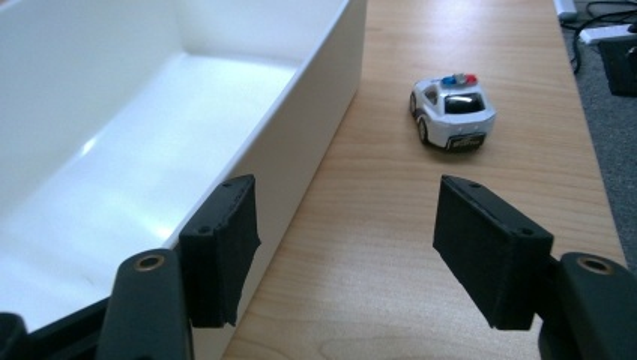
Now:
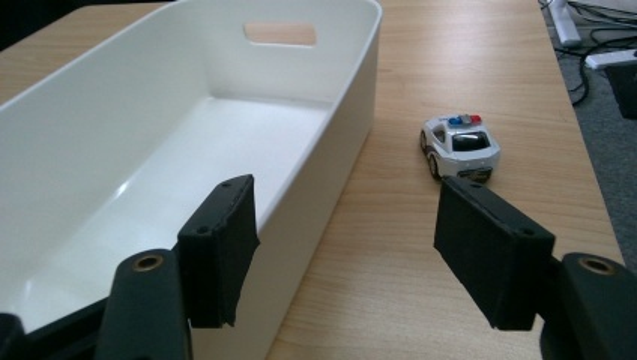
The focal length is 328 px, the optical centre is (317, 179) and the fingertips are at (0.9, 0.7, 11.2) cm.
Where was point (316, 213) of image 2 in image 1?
[292, 178]
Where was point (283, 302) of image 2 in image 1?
[254, 273]
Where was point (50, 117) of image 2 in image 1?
out of view
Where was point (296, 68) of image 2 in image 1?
[277, 22]
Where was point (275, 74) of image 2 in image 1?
[254, 28]
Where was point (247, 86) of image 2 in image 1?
[224, 42]
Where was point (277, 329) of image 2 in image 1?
[248, 301]
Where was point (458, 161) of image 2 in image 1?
[450, 124]
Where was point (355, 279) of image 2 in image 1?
[334, 250]
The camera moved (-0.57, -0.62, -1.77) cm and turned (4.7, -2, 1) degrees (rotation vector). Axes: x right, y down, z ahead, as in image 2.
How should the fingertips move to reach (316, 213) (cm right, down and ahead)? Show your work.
Match in image 1: (292, 178)
Lens distortion: small
With the camera's turn undone = (292, 178) rotated by (-4.7, 2, -1) degrees = (304, 205)
Disparity in x = 304 − 316 = -12 px
Pixels from centre = 304 − 317 = -13 px
Depth = (focal length × move right − pixels from centre × move ahead) ÷ disparity = (328 × (-0.57) − (-13) × (-1.77)) ÷ (-12) = (-186.96 − 23.01) ÷ (-12) = -209.97 ÷ (-12) = 17.5 cm
Right of the camera = (x − centre x) × depth ÷ focal length = (316 − 317) × 17.5 ÷ 328 = -0.1 cm
Down from the camera = (y − centre y) × depth ÷ focal length = (213 − 179) × 17.5 ÷ 328 = 1.8 cm
Offset = (right, down, depth) − fingertips = (-0.1, 1.8, 17.5) − (0.9, 0.7, 11.2) = (-1.0, 1.1, 6.3) cm
Would closing now pinch that exact spot? no
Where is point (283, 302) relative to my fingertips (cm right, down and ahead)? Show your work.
Match in image 1: (254, 273)
Lens distortion: small
With the camera's turn undone = (254, 273) rotated by (-4.7, 2, -1) degrees = (266, 303)
Disparity in x = 266 − 283 = -17 px
Pixels from centre = 266 − 317 = -51 px
Depth = (focal length × move right − pixels from centre × move ahead) ÷ disparity = (328 × (-0.57) − (-51) × (-1.77)) ÷ (-17) = (-186.96 − 90.27) ÷ (-17) = -277.23 ÷ (-17) = 16.3 cm
Right of the camera = (x − centre x) × depth ÷ focal length = (283 − 317) × 16.3 ÷ 328 = -1.7 cm
Down from the camera = (y − centre y) × depth ÷ focal length = (302 − 179) × 16.3 ÷ 328 = 6.1 cm
Offset = (right, down, depth) − fingertips = (-1.7, 6.1, 16.3) − (0.9, 0.7, 11.2) = (-2.6, 5.4, 5.1) cm
Would closing now pinch that exact spot? no
